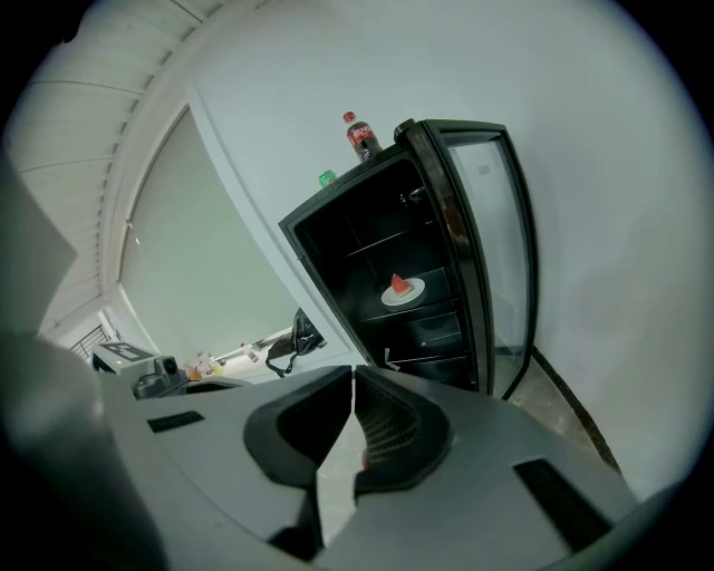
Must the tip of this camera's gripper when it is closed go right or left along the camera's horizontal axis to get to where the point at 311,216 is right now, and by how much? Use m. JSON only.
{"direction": "left", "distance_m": 0.107}

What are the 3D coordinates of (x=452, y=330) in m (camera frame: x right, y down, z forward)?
(0.497, 0.237, 0.786)

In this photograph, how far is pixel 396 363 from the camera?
0.646 metres

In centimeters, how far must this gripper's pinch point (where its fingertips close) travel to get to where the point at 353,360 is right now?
111.4

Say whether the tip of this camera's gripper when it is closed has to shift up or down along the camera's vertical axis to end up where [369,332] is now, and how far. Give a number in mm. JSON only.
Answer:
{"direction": "down", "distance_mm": 124}

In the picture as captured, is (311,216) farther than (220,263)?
No

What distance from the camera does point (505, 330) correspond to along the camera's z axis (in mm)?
663

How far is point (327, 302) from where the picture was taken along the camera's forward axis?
512mm

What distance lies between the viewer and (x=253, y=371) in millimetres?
1277

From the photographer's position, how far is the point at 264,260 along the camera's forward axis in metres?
0.985

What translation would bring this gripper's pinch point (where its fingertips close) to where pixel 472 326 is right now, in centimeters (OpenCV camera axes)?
(30.3, 5.2, 26.6)

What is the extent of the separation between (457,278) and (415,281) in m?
0.261

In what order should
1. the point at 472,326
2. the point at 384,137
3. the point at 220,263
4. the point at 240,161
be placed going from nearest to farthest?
the point at 472,326 < the point at 384,137 < the point at 240,161 < the point at 220,263

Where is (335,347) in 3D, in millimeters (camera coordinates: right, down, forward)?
(-137, 420, 1085)

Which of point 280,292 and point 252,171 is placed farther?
point 280,292

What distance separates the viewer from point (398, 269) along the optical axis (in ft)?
2.312

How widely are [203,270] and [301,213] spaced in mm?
1264

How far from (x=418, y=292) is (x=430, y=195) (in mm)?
324

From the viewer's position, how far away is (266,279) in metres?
1.048

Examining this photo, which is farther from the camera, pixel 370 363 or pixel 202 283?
pixel 202 283

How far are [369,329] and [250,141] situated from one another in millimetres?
1081

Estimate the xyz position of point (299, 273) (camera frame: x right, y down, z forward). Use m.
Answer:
(-0.314, -0.061, 0.915)

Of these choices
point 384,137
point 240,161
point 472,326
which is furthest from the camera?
point 240,161

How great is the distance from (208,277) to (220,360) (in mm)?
1155

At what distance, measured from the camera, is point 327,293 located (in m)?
0.494

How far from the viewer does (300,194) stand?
712 mm

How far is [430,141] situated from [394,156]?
0.298 ft
